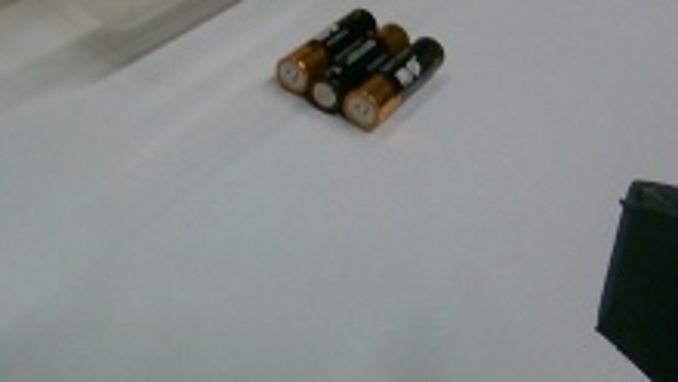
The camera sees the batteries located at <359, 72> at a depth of 24 cm.
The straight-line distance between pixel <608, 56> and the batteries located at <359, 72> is 12 cm.
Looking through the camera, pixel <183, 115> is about 22 cm away.
